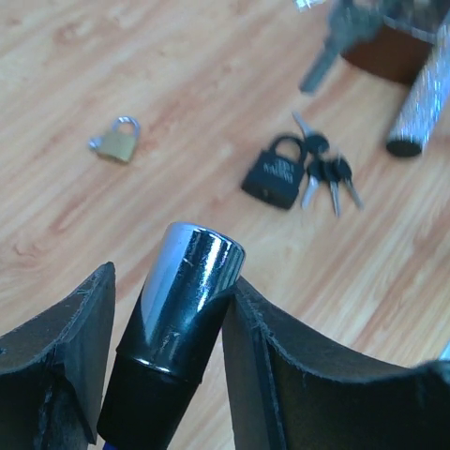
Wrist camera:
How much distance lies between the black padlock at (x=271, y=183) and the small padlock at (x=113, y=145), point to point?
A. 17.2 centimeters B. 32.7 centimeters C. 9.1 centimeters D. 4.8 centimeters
A

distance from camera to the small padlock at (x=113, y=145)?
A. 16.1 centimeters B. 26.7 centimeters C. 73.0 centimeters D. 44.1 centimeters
D

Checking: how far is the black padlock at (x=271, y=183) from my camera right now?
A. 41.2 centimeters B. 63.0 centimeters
A

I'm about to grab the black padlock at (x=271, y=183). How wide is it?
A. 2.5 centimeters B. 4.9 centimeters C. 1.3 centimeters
B

